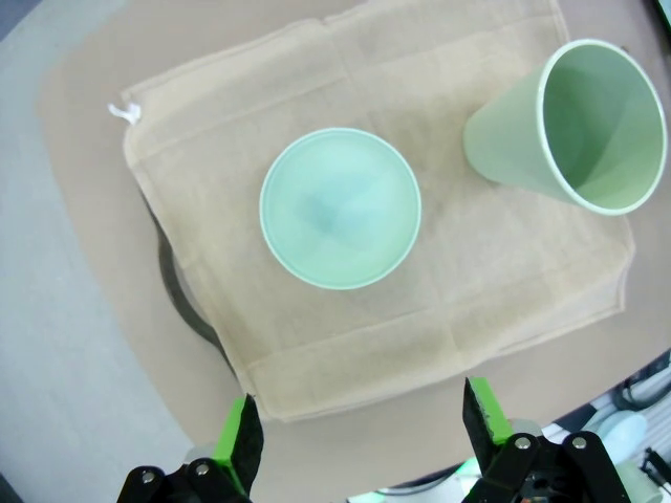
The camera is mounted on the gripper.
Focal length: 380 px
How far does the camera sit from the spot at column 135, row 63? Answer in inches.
About 10.8 in.
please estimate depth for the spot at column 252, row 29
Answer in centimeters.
About 27.6 cm.
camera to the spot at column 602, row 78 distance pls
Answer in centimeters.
About 15.2 cm.
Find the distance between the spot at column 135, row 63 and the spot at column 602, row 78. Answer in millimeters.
About 350 mm.
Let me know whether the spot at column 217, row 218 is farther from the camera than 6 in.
Yes.
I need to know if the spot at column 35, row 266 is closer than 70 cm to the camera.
Yes.
